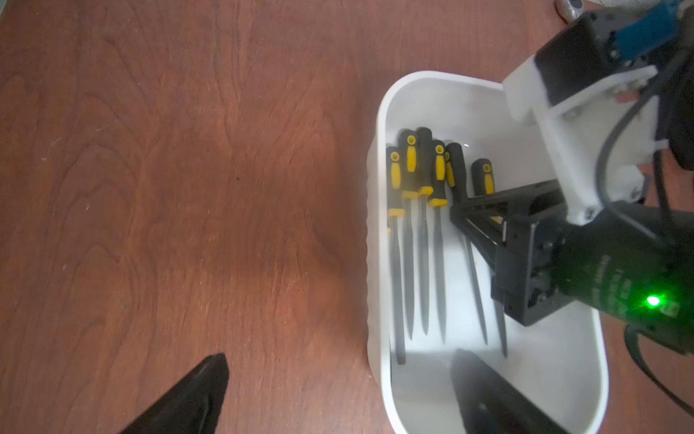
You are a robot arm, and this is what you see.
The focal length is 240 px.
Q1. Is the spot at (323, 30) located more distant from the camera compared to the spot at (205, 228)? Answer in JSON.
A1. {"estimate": true}

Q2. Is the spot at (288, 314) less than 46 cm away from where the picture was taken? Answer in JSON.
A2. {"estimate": true}

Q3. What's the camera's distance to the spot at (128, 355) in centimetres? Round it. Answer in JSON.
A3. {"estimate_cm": 17}

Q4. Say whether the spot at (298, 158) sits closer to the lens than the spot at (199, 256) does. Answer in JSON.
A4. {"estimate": false}

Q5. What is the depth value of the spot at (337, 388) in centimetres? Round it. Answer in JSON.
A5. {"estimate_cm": 19}

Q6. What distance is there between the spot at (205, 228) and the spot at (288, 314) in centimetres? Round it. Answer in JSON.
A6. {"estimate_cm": 9}

